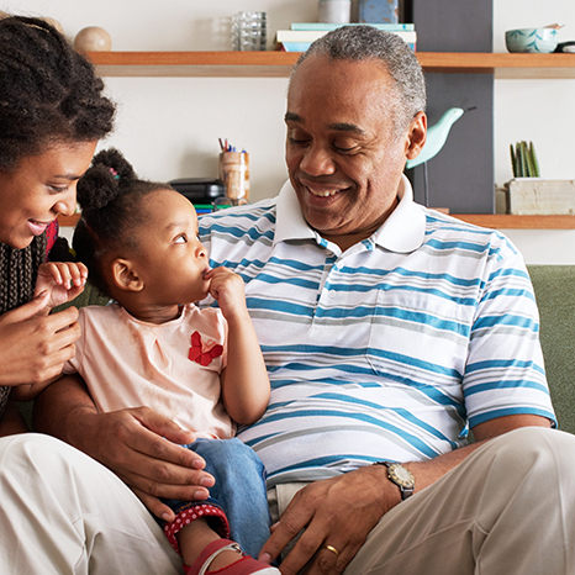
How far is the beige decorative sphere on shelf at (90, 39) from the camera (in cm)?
345.9
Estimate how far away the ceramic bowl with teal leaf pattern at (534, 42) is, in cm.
344.3
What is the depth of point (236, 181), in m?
3.52
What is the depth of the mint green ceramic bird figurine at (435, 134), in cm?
335.4
